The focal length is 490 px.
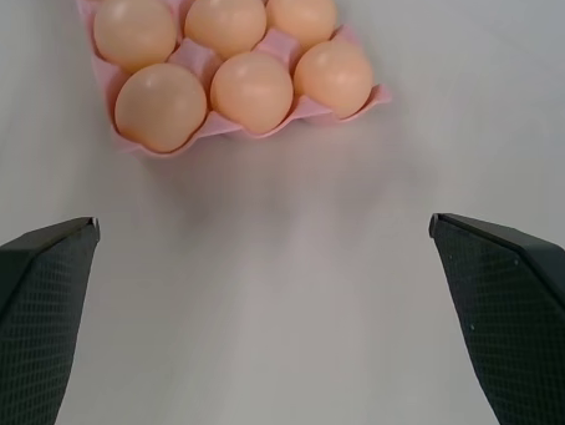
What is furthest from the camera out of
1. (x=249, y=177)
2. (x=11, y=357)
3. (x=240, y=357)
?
(x=249, y=177)

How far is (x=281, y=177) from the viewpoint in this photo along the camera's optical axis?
237mm

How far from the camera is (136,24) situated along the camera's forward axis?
211 millimetres

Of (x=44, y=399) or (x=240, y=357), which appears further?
(x=240, y=357)

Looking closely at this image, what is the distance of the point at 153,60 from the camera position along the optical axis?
0.216 metres

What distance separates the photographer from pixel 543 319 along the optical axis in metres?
0.070

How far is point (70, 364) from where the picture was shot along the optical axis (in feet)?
0.279

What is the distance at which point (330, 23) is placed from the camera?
244 millimetres

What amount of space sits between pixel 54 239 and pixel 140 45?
0.156 m

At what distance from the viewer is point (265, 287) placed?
0.652 ft

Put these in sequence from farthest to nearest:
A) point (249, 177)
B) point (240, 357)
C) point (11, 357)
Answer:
point (249, 177) → point (240, 357) → point (11, 357)

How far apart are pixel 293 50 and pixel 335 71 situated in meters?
0.028

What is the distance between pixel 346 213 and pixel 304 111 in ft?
0.164

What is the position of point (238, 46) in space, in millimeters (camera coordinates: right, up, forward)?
(-21, 78, 228)

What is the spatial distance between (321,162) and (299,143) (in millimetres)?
16

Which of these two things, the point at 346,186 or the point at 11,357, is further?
the point at 346,186

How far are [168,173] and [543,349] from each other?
0.187 metres

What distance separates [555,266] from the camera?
0.074 m

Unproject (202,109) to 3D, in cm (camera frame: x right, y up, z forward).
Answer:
(-3.4, 4.4, 20.7)

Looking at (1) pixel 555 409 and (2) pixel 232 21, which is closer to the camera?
(1) pixel 555 409

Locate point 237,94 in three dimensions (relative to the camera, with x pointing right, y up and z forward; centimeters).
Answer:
(-2.0, 5.1, 20.8)

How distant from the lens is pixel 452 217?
0.103 meters

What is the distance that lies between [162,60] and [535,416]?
19.8 centimetres
